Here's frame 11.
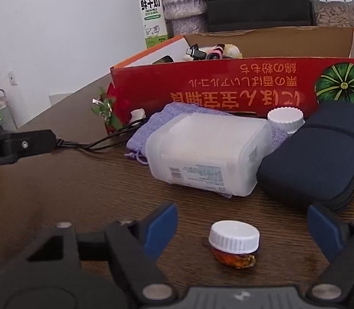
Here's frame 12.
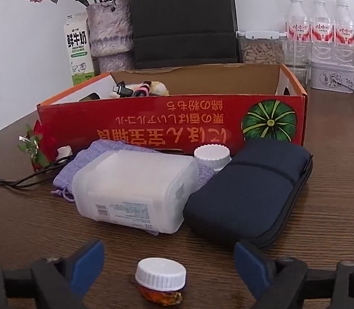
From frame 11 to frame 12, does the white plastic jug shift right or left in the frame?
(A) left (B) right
(A)
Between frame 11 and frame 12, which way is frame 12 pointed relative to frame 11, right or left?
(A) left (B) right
(B)
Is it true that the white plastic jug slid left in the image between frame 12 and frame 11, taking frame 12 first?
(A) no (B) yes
(A)
